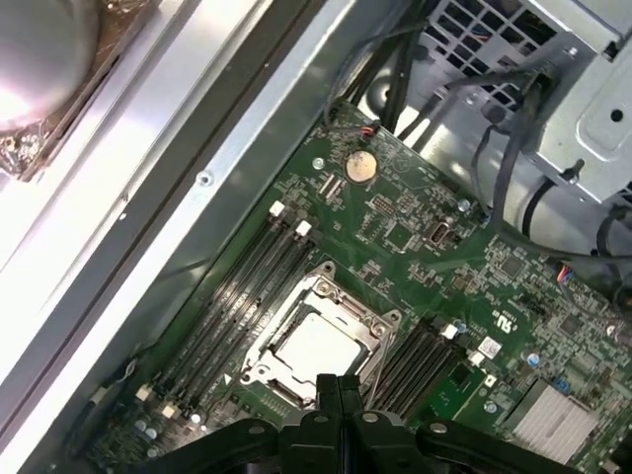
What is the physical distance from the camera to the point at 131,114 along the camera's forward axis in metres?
0.28

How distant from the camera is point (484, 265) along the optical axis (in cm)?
26.3

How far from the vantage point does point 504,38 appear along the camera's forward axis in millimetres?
207

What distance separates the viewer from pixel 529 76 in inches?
8.27

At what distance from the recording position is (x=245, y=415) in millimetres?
266

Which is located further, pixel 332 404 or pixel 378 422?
pixel 332 404

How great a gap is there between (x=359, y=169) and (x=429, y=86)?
8.2 centimetres

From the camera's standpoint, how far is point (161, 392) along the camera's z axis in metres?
0.25

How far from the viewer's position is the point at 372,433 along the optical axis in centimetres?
10.3

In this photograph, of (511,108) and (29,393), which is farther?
(511,108)

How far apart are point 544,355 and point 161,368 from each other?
10.33 inches

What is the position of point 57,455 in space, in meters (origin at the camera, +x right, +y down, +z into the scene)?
(-0.141, 0.118, 0.213)

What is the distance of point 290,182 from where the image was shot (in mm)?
259

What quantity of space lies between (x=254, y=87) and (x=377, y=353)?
20.1cm

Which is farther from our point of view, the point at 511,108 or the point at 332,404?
the point at 511,108

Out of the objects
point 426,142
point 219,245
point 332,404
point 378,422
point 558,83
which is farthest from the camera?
point 426,142

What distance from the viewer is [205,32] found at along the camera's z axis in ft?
0.91

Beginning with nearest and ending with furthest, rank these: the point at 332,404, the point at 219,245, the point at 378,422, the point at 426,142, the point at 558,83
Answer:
the point at 378,422 → the point at 332,404 → the point at 558,83 → the point at 219,245 → the point at 426,142

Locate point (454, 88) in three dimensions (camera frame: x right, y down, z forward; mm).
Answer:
(96, -104, 265)

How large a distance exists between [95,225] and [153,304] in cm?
12.4

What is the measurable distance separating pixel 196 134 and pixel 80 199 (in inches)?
8.73

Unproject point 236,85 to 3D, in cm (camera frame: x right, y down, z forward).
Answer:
(-2.2, -4.4, 10.9)

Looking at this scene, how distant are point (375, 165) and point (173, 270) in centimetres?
14.2
